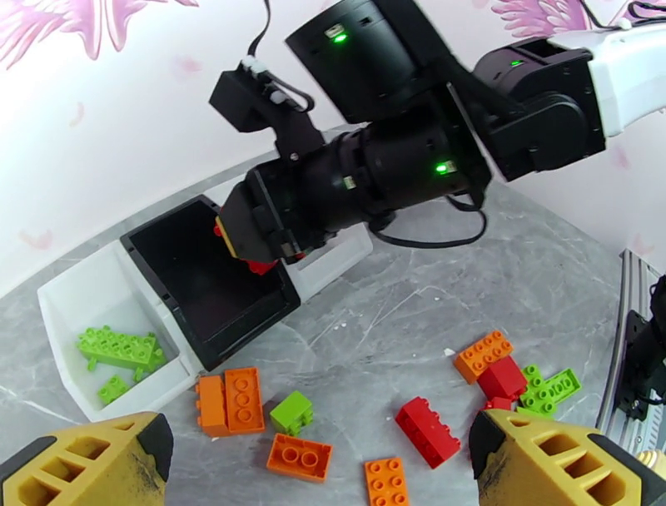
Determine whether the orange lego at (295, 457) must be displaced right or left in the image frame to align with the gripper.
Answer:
right
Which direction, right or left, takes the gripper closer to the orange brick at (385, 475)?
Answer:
right
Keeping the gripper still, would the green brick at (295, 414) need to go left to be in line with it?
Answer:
No.
